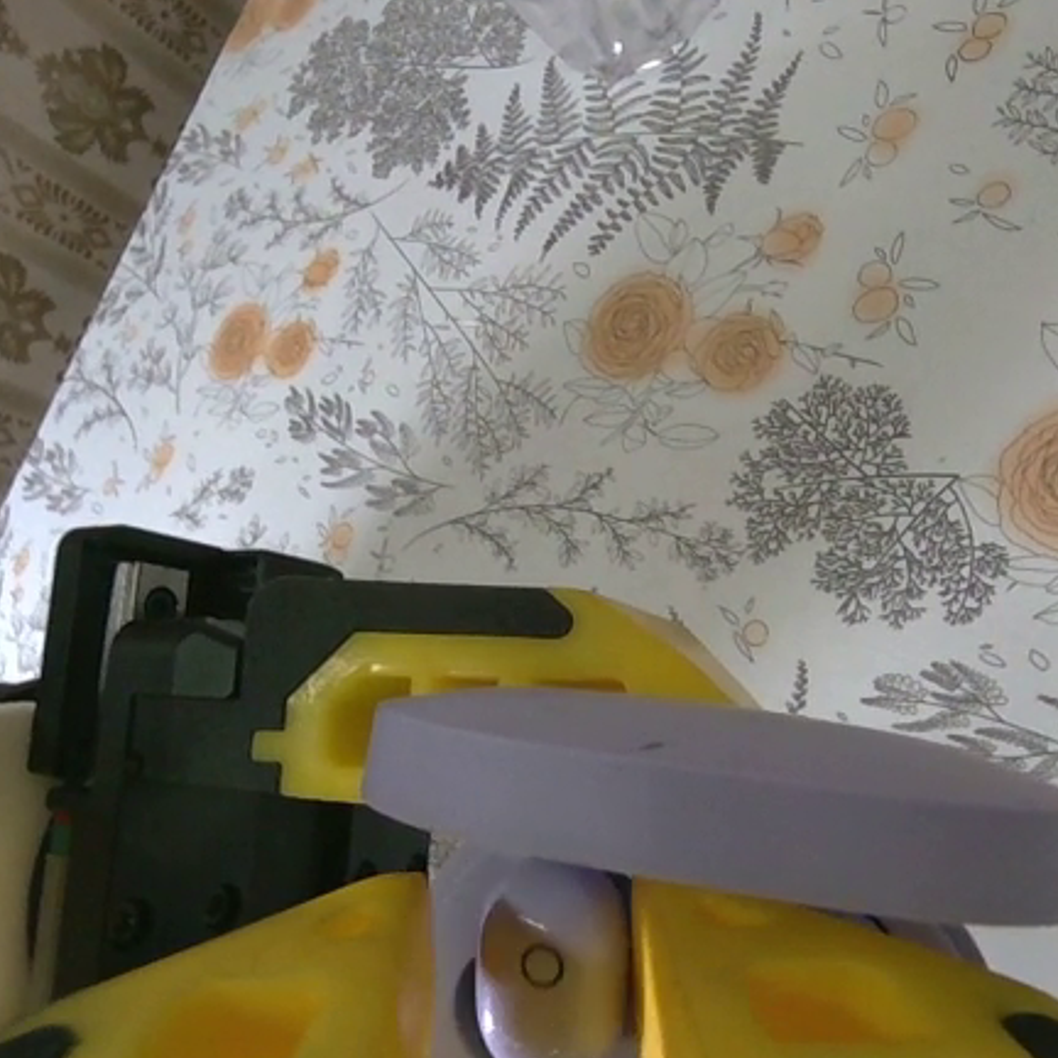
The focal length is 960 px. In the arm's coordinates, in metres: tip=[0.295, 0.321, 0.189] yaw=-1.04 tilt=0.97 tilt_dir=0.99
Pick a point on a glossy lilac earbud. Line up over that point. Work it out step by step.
Glossy lilac earbud: pixel (540, 961)
Going straight down, the gripper lands at: (533, 919)
Error right in the picture: about 0.001 m
Error up in the picture: about -0.004 m
Picture right, in the arm's axes = (cos(yaw), sin(yaw)) = (cos(-1.04), sin(-1.04)) = (0.506, -0.862)
Picture up, in the arm's axes = (-sin(yaw), cos(yaw)) = (0.862, 0.506)
Move = error right * picture right + error up * picture up = 0.001 * (0.506, -0.862) + (-0.004) * (0.862, 0.506) = (-0.003, -0.003) m
Goal = tip + move = (0.295, 0.321) + (-0.003, -0.003) = (0.292, 0.318) m
Length of the move = sqrt((-0.003)^2 + (-0.003)^2) = 0.004 m
Lined up before the move (within 0.02 m)? 0.004 < 0.02, so yes
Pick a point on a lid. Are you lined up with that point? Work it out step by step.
Lid: pixel (760, 802)
Going straight down, the gripper lands at: (533, 919)
Error right in the picture: about 0.032 m
Error up in the picture: about 0.005 m
Picture right, in the arm's axes = (cos(yaw), sin(yaw)) = (cos(-1.04), sin(-1.04)) = (0.506, -0.862)
Picture up, in the arm's axes = (-sin(yaw), cos(yaw)) = (0.862, 0.506)
Move = error right * picture right + error up * picture up = 0.032 * (0.506, -0.862) + 0.005 * (0.862, 0.506) = (0.021, -0.025) m
Goal = tip + move = (0.295, 0.321) + (0.021, -0.025) = (0.316, 0.296) m
Length of the move = sqrt(0.021^2 + (-0.025)^2) = 0.033 m
Lined up (within 0.02 m)? 0.033 >= 0.02, so no
